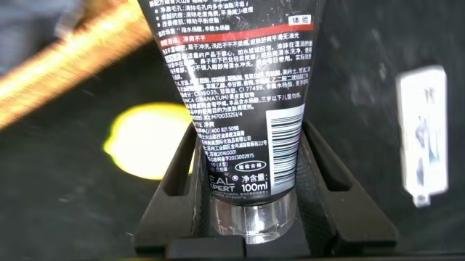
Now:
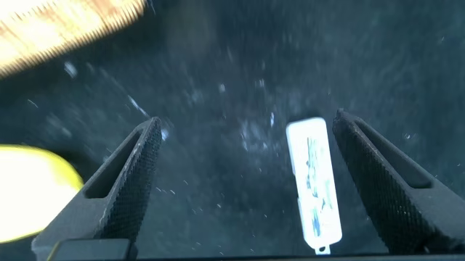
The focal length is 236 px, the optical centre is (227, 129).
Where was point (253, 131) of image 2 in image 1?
[362, 84]
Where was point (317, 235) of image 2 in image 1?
[421, 185]
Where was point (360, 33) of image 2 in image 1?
out of view
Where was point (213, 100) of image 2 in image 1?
[325, 54]
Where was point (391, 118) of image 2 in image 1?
out of view
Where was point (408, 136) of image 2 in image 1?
out of view
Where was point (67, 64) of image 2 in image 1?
hidden
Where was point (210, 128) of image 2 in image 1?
[320, 82]
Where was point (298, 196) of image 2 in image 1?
[403, 148]
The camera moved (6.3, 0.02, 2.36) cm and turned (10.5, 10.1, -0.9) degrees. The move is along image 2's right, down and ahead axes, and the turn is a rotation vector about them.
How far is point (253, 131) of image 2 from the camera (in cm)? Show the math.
Same point in image 1: (362, 84)
Lens distortion: small
Without the rotation = (362, 84) rotated by (-10.5, -10.1, 0.9) degrees = (310, 131)
Parallax in x = 310 − 253 = 57 px
Pixels from centre = 310 − 227 = 83 px
Depth = (focal length × move right − pixels from centre × move ahead) / parallax = (236 × 6.3 − 83 × 2.36) / 57 = (1486.8 − 195.88) / 57 = 1290.92 / 57 = 22.6 cm
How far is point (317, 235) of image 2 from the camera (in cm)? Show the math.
Same point in image 1: (421, 185)
Lens distortion: small
Without the rotation = (421, 185) rotated by (-10.5, -10.1, 0.9) degrees = (367, 226)
Parallax in x = 367 − 317 = 50 px
Pixels from centre = 367 − 227 = 140 px
Depth = (focal length × move right − pixels from centre × move ahead) / parallax = (236 × 6.3 − 140 × 2.36) / 50 = (1486.8 − 330.4) / 50 = 1156.4 / 50 = 23.1 cm
